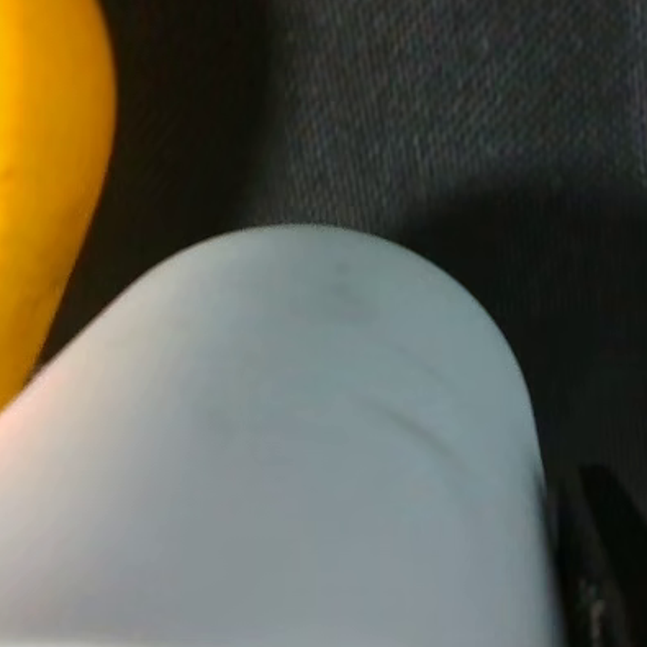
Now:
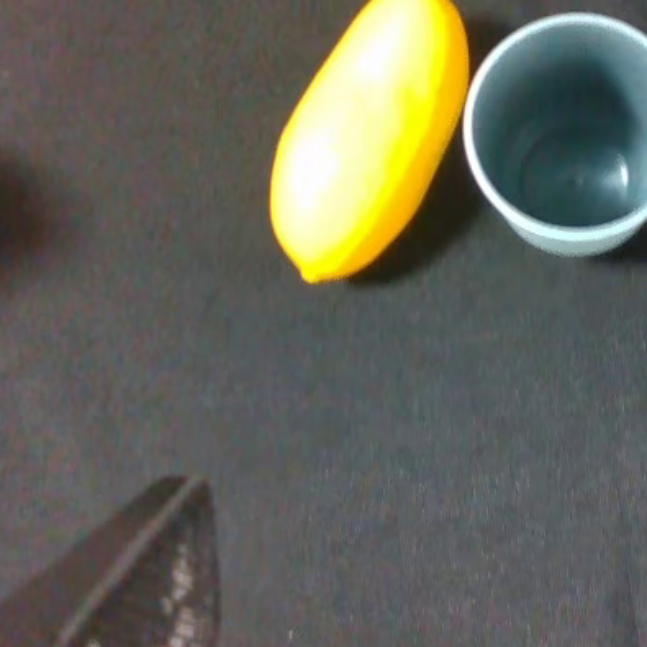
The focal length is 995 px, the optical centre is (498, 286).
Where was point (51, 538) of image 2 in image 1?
out of view
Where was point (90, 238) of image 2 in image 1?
out of view
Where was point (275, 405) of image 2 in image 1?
out of view
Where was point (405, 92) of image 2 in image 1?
out of view
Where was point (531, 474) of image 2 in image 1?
out of view
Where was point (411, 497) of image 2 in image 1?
out of view
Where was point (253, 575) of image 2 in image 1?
out of view
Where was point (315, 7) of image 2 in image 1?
out of view
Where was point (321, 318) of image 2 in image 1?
out of view
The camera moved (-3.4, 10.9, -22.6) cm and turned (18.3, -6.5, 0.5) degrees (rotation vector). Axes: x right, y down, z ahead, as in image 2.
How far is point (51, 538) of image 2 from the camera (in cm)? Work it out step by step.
Match in image 1: out of view, so can't triangulate
Depth ~ 42.6 cm
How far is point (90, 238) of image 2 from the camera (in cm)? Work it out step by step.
Match in image 1: out of view, so can't triangulate
Depth ~ 43.4 cm
